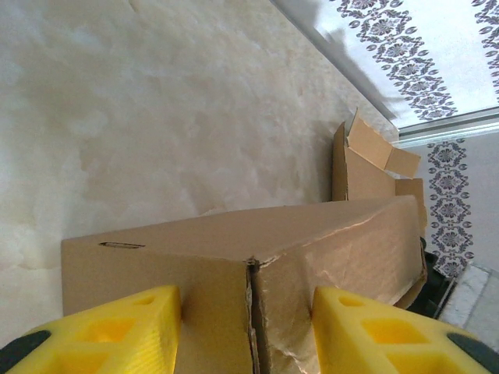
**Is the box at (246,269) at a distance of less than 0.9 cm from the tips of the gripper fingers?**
no

